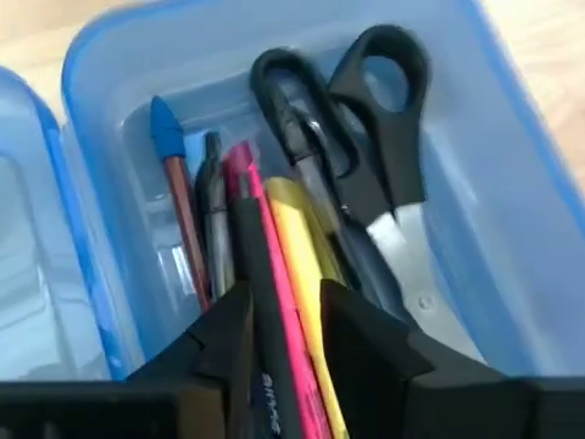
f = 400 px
Sliding the camera sideways to get the supply box at 485,220 out of the shot quickest, which way should it move, left or right?
left
Of left or right, which half of the picture lacks the part of the supply box at 485,220?
left
